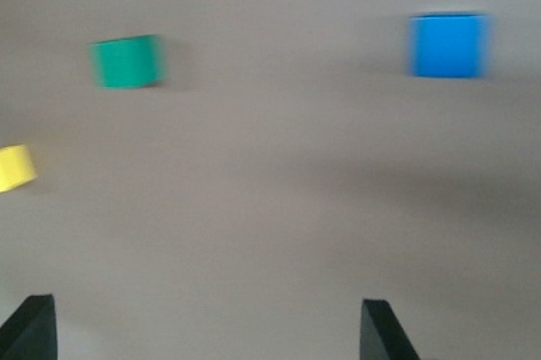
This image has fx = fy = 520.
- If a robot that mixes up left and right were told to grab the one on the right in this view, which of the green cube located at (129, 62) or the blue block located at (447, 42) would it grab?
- the green cube
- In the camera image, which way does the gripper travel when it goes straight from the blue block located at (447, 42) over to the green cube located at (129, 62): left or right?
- left
